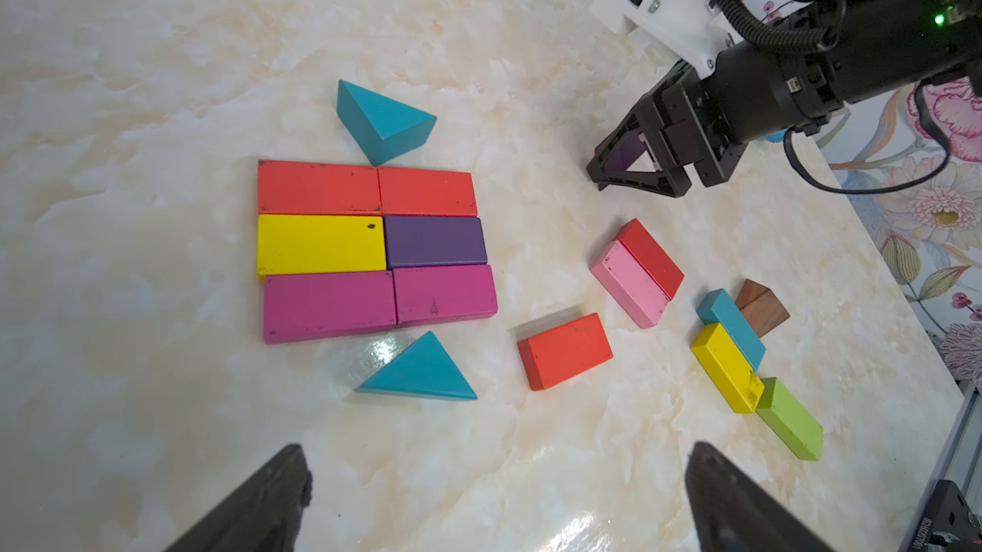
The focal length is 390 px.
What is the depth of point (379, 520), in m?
0.183
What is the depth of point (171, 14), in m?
0.221
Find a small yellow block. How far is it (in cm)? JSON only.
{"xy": [715, 348], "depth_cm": 30.2}
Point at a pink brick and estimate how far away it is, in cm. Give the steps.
Pixel: (615, 269)
Endpoints: (602, 252), (659, 318)
Size in the image = √((659 - 602)² + (318 - 252)²) = 87 px
Actual size ≈ 6.3 cm
Distance = focal length × actual size / size in the image = 390 × 6.3 / 87 = 28.2 cm
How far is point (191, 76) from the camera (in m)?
0.214
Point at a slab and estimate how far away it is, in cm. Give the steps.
Pixel: (426, 240)
Endpoints: (386, 242), (483, 238)
Size in the image = √((483 - 386)² + (242 - 238)²) = 97 px
Actual size ≈ 5.9 cm
Distance = focal length × actual size / size in the image = 390 × 5.9 / 97 = 23.7 cm
